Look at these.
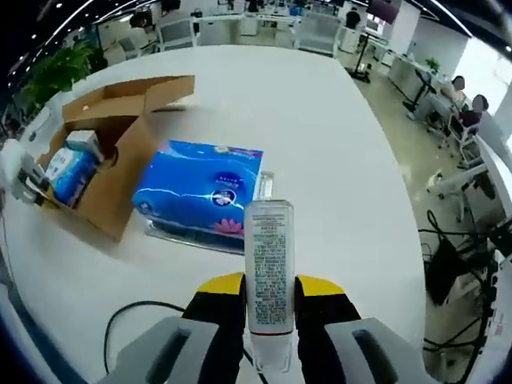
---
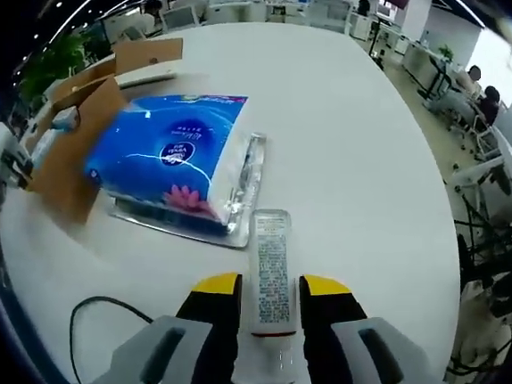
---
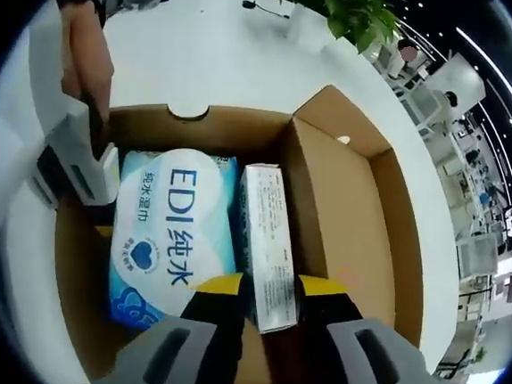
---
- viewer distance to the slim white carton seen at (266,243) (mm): 116
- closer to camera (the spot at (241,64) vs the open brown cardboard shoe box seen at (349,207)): open brown cardboard shoe box seen at (349,207)
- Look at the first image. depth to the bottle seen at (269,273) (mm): 95
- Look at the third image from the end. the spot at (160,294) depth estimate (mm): 179
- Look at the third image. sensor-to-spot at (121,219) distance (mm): 96
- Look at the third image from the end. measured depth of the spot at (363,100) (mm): 434
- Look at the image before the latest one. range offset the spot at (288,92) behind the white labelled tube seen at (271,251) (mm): 144
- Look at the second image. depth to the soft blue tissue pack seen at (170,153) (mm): 104
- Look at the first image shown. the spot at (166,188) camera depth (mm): 173
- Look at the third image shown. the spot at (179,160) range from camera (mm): 123
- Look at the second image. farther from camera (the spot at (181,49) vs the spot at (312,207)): spot at (181,49)
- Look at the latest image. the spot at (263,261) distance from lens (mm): 110
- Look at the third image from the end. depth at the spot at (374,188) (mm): 262
